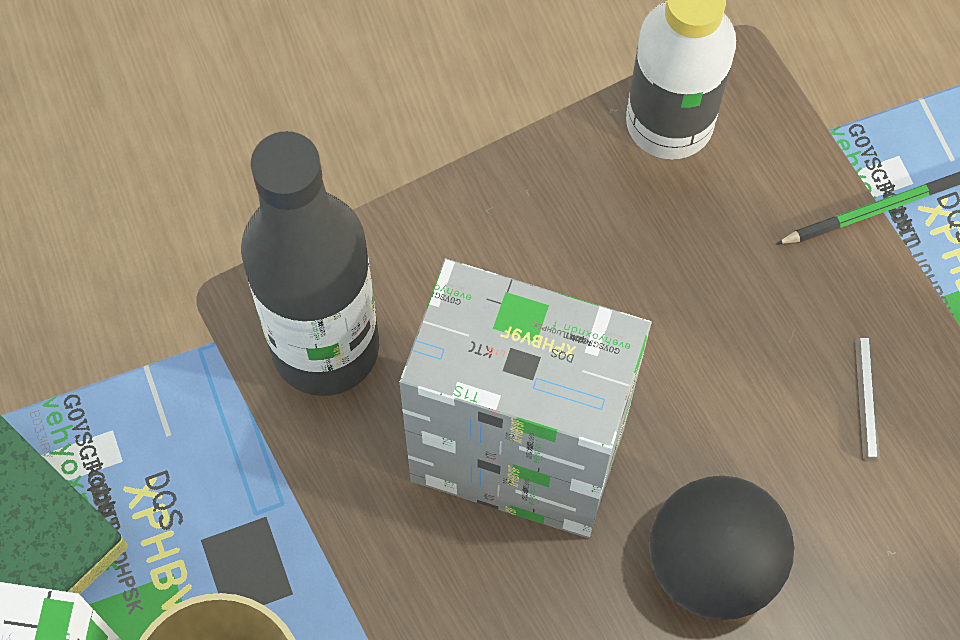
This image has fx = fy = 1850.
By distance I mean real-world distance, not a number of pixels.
range pixel x=682, y=242 to pixel x=255, y=123 - 113 cm.
closest between the bottle near x=680, y=76 and the box near x=519, y=396 - The box.
real distance the bottle near x=680, y=76 to pixel x=329, y=397 - 26 cm.
pixel x=255, y=123 depth - 209 cm.
